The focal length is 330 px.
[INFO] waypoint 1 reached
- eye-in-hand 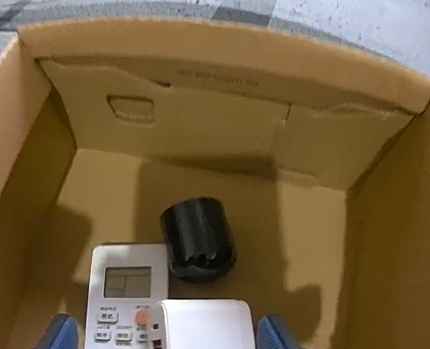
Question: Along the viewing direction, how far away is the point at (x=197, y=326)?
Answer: The estimated depth of the point at (x=197, y=326) from the camera is 14.2 cm.

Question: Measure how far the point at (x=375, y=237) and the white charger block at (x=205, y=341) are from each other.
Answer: The point at (x=375, y=237) and the white charger block at (x=205, y=341) sit about 11.4 cm from each other.

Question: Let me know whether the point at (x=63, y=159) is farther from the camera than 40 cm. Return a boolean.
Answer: false

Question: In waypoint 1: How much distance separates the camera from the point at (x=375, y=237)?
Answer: The point at (x=375, y=237) lies at roughly 17.5 cm from the camera.

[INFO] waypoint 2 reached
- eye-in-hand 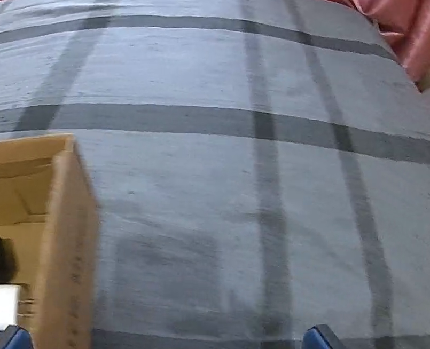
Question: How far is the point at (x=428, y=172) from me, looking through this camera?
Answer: The photo places the point at (x=428, y=172) at a depth of 42.0 cm.

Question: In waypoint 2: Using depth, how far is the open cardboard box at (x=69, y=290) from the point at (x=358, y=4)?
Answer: In the real scene, the open cardboard box at (x=69, y=290) and the point at (x=358, y=4) are separated by 121.8 cm, point to point.

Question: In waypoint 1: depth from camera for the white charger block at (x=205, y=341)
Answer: The white charger block at (x=205, y=341) has a depth from the camera of 14.0 cm.

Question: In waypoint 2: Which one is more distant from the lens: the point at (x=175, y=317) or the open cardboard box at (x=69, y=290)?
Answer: When the point at (x=175, y=317) and the open cardboard box at (x=69, y=290) are compared by camera distance, the farther is the point at (x=175, y=317).

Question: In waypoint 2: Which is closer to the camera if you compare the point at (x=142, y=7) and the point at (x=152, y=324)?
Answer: Of the point at (x=142, y=7) and the point at (x=152, y=324), the lower depth value goes to the point at (x=152, y=324).

